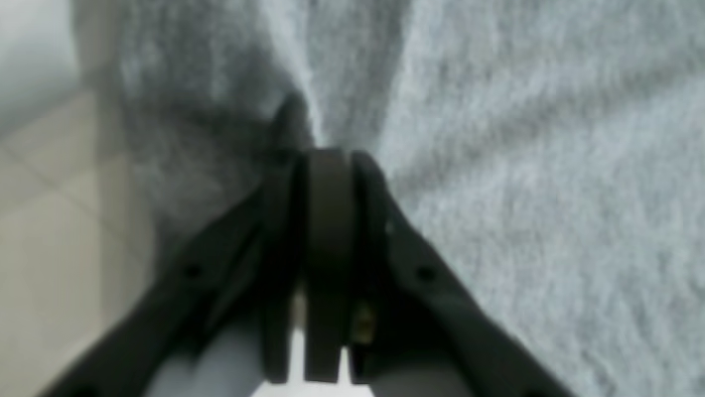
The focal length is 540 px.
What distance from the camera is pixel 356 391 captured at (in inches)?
4.87

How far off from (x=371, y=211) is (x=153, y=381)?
0.152 feet

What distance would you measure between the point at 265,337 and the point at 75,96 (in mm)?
58

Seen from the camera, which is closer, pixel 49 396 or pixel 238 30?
pixel 49 396

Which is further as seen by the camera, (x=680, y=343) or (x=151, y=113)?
(x=680, y=343)

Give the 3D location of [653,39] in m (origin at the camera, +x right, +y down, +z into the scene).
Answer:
(0.106, -0.056, 0.202)

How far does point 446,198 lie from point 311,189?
57 mm

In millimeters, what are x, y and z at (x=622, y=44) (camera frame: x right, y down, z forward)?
(90, -52, 192)

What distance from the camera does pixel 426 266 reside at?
0.281ft

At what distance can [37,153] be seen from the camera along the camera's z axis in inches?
3.74

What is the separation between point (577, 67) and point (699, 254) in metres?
0.08

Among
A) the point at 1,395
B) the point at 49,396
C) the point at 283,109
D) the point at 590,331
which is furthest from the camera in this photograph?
the point at 590,331

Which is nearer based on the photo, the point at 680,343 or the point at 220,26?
the point at 220,26

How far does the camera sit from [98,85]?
0.10 meters

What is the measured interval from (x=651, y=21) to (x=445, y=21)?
0.10m

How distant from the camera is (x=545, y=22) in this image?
172 millimetres

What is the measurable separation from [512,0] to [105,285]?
0.14m

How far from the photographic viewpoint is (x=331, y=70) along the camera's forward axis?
0.13 m

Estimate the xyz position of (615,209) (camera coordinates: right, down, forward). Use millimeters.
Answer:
(84, 4, 180)

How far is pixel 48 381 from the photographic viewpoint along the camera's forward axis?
9.1 centimetres

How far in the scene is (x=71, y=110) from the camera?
0.324 ft

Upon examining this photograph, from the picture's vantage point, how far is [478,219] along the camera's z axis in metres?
0.15

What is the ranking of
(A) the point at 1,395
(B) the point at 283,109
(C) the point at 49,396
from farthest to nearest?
(B) the point at 283,109 → (A) the point at 1,395 → (C) the point at 49,396
